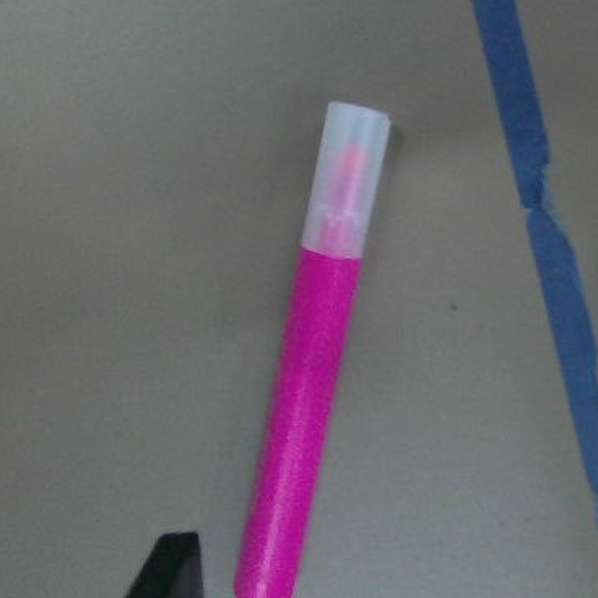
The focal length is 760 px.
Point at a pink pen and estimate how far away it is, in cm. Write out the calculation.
Pixel: (355, 140)
Edge pixels: (279, 360), (338, 371)
Size in the image = sqrt((338 - 279)^2 + (371 - 360)^2) = 60 px
Real size: about 1.5 cm
Distance = focal length * real size / size in the image = 760 * 1.5 / 60 = 19.0 cm
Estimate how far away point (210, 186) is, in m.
0.189
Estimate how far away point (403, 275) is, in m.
0.188
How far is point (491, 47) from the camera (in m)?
0.180
